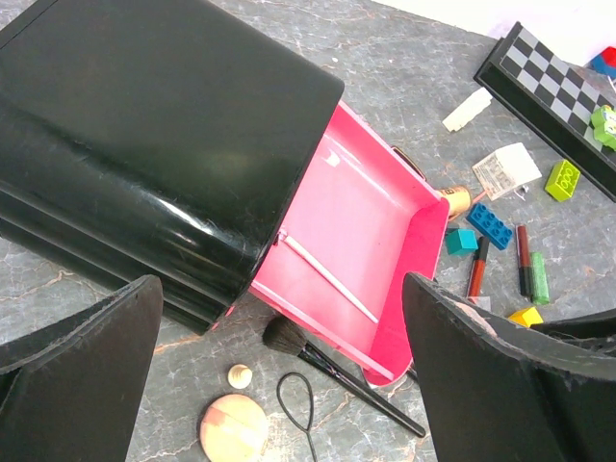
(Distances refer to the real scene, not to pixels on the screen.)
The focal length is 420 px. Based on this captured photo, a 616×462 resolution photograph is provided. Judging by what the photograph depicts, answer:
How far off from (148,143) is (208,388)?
9.11 inches

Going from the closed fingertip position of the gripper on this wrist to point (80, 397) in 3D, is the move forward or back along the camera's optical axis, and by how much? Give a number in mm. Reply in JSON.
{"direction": "back", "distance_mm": 62}

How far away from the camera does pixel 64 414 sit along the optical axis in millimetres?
80

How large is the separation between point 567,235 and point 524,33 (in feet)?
1.20

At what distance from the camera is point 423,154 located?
0.58 metres

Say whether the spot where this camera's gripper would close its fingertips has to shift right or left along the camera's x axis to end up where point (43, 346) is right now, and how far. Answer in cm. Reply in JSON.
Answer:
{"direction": "left", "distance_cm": 4.4}

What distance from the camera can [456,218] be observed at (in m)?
0.56

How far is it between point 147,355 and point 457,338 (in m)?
0.09

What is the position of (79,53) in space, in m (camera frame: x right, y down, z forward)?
(-0.134, -0.104, 0.235)

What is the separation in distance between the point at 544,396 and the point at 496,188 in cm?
56.8

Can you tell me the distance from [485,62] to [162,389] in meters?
0.67

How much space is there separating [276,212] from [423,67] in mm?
516

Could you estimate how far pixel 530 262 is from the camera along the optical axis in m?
0.56

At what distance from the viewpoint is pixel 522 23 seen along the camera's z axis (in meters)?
0.76

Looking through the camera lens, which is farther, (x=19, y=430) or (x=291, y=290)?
(x=291, y=290)

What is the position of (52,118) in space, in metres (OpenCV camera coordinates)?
(-0.138, -0.060, 0.215)

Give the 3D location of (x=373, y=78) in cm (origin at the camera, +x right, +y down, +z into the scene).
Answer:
(9.4, -21.9, 60.2)

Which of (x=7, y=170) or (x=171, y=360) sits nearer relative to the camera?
(x=7, y=170)

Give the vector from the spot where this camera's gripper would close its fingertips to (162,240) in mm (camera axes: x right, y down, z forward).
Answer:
(-71, -14, 78)

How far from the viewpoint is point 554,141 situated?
69.4cm

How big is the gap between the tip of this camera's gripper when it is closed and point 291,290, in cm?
14.8

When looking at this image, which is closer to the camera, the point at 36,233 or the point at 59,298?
the point at 36,233

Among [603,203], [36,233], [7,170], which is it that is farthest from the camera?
[603,203]

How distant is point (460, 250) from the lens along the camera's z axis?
20.34 inches

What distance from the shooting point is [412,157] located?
57.0 cm

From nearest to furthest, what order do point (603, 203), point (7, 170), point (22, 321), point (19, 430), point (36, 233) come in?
point (19, 430), point (7, 170), point (36, 233), point (22, 321), point (603, 203)

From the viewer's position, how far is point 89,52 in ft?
0.78
